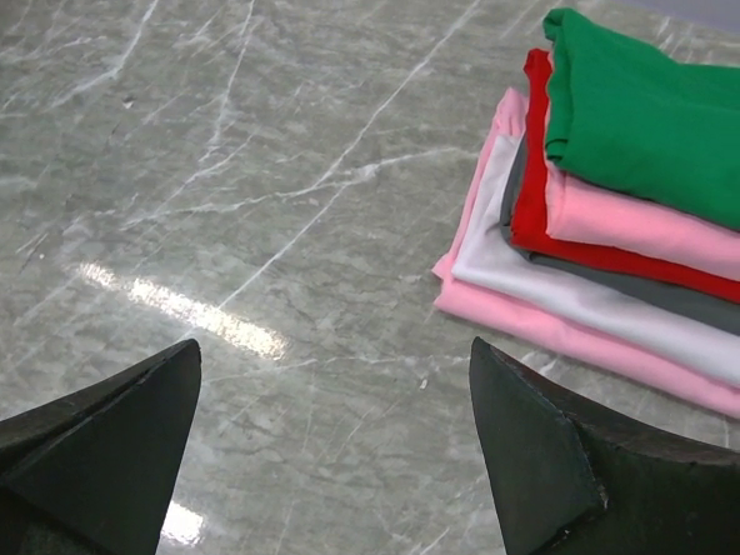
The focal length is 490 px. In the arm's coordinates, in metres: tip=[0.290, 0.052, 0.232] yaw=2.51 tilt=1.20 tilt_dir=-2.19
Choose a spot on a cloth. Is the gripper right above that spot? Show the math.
Cloth: at (644, 125)
Where the gripper would land: (354, 414)
Gap right in the picture ≈ 0.167 m
Gap up in the picture ≈ 0.148 m
Picture right, in the arm's axes = (cos(yaw), sin(yaw)) = (cos(2.51), sin(2.51)) = (-0.807, 0.590)
Picture up, in the arm's axes = (-sin(yaw), cos(yaw)) = (-0.590, -0.807)
Move = gap right * picture right + gap up * picture up = 0.167 * (-0.807, 0.590) + 0.148 * (-0.590, -0.807) = (-0.222, -0.021) m
Goal = tip + move = (0.290, 0.052) + (-0.222, -0.021) = (0.068, 0.031) m
Length of the move = sqrt((-0.222)^2 + (-0.021)^2) = 0.223 m
Lined up (within 0.02 m)? 0.223 >= 0.02, so no
